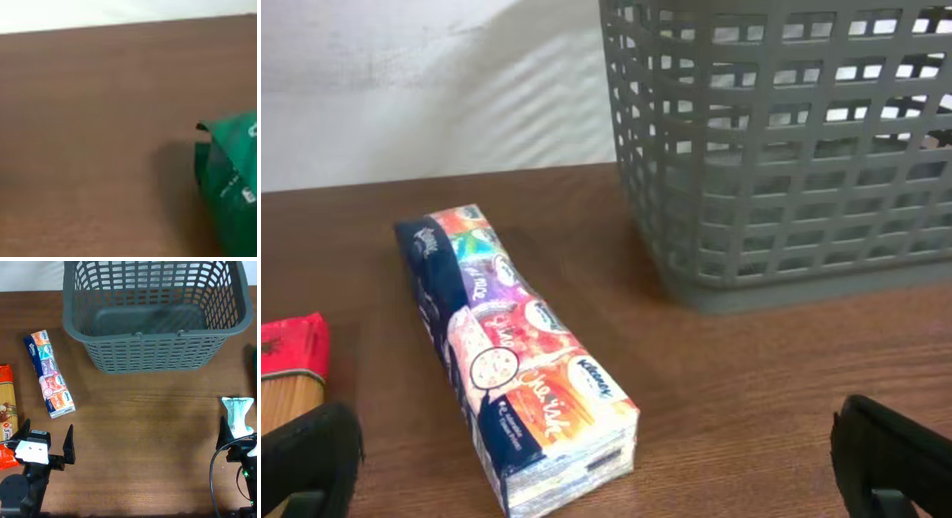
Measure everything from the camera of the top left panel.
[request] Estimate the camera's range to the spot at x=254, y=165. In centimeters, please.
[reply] 31.5 centimeters
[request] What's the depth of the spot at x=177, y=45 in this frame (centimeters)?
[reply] 58.4 centimeters
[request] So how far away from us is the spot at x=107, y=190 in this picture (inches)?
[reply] 15.3 inches
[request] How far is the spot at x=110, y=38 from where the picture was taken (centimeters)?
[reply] 59.6 centimeters
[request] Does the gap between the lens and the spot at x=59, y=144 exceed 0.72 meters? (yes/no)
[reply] no
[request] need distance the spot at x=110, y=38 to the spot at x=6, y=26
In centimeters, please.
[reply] 11.4 centimeters
